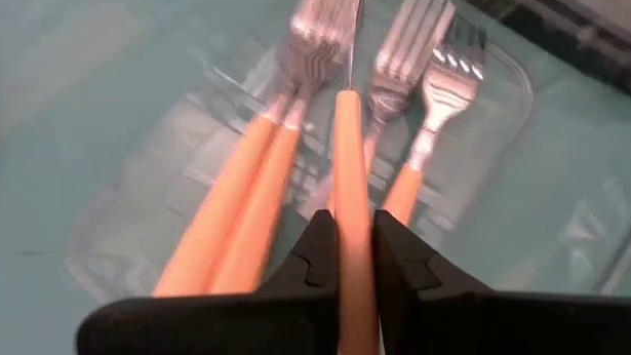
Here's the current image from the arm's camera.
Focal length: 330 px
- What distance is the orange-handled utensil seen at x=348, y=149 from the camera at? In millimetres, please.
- 111 mm
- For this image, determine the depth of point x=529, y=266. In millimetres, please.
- 151 mm
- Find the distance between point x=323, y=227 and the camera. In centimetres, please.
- 9.3 cm
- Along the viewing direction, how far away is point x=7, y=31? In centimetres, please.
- 17.1 cm
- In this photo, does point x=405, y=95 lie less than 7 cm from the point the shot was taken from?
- No
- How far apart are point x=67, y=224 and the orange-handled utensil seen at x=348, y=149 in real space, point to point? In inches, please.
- 5.5 in
